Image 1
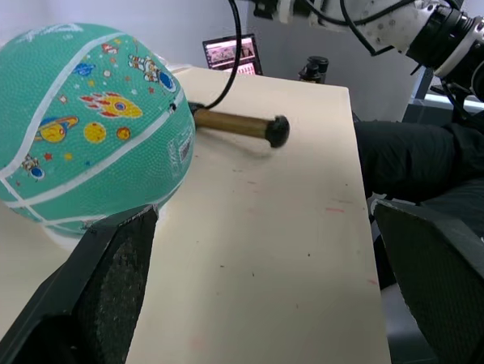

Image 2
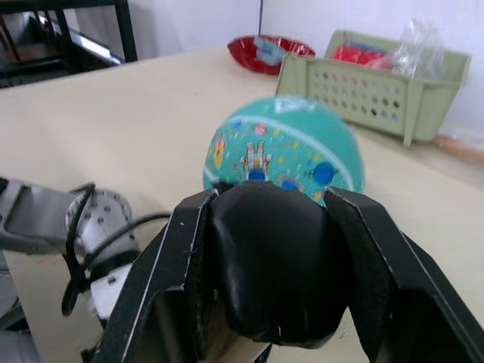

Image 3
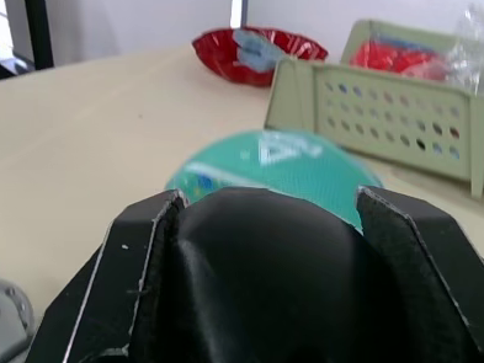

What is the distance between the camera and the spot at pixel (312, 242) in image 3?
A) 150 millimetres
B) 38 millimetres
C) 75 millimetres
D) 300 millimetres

C

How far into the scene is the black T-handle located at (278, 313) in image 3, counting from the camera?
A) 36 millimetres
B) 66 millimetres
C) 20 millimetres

B

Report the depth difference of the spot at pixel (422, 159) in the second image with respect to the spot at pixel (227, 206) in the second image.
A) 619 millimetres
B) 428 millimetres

B

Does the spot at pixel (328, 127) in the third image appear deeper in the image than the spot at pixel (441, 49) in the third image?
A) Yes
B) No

B

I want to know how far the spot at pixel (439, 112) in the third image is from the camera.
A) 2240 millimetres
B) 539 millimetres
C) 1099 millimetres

B

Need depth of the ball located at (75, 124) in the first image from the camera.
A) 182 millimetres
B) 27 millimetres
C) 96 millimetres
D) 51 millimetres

A

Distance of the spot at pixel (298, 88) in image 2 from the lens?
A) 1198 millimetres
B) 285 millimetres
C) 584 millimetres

C

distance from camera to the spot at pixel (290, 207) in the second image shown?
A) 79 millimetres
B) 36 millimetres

A

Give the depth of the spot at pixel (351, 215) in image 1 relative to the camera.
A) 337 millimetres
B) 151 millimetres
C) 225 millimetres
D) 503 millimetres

A

